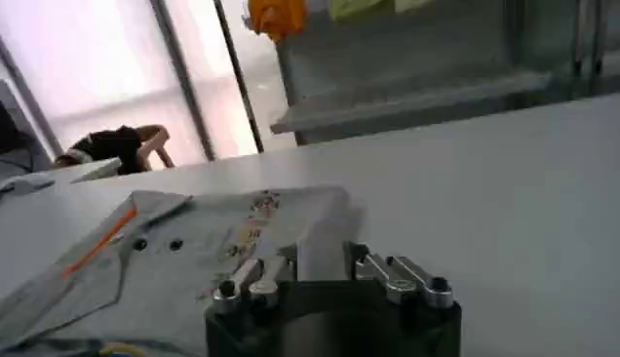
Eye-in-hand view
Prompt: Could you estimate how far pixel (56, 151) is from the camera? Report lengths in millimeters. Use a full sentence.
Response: Pixel (56, 151) sits 2259 mm from the camera.

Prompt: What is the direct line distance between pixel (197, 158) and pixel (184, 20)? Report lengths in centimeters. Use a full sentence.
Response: Pixel (184, 20) lies at a distance from pixel (197, 158) of about 79.5 cm.

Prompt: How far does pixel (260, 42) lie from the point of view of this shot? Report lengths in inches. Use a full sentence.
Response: Along the camera's viewing axis, pixel (260, 42) is 62.7 in out.

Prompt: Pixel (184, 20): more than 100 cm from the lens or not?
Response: Yes.

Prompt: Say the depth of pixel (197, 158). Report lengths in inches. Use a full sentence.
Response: The range from the camera to pixel (197, 158) is 80.6 in.

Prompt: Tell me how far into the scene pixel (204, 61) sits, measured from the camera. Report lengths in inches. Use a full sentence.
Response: Measured from the camera, pixel (204, 61) is 68.5 in away.

